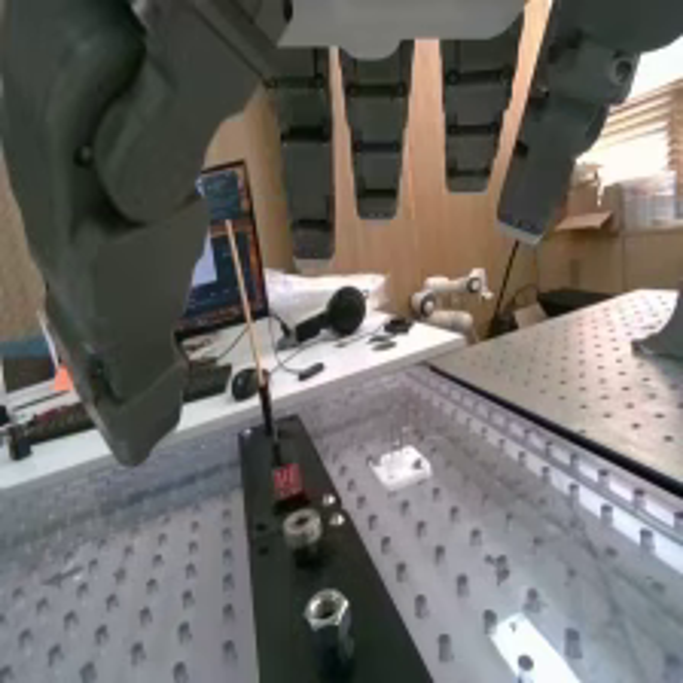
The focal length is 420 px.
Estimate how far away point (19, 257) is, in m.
2.450
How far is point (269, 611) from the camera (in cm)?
22.1
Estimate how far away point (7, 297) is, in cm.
244.4
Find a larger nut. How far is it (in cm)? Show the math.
Location: (327, 614)
Endpoints: (313, 632), (350, 629)
Apparent size = sqrt((350 - 313)^2 + (632 - 629)^2) = 37 px
Physical size: about 1.6 cm
Distance = focal length * physical size / apparent size = 420 * 1.6 / 37 = 18.2 cm
